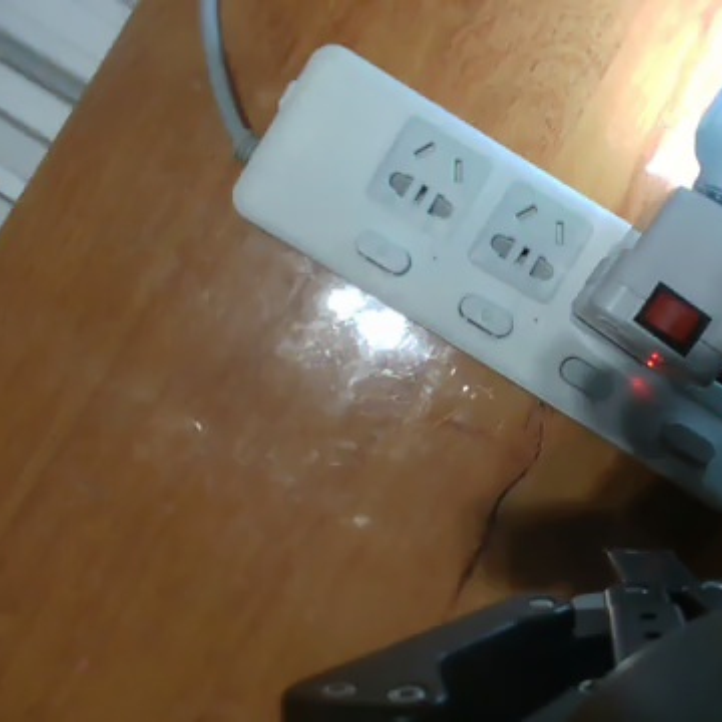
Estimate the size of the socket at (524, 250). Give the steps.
Physical size: about 3.4 cm
Endpoints: (506, 281), (555, 201)
Size in the image = sqrt((555 - 506)^2 + (281 - 201)^2) = 94 px
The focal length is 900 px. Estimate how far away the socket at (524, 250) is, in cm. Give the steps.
Depth = focal length * physical size / size in the image = 900 * 3.4 / 94 = 32.6 cm
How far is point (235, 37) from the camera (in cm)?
35.9
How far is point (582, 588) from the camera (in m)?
0.367
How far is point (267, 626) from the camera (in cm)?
36.5
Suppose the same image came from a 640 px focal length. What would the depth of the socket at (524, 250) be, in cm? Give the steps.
Depth = focal length * physical size / size in the image = 640 * 3.4 / 94 = 23.1 cm
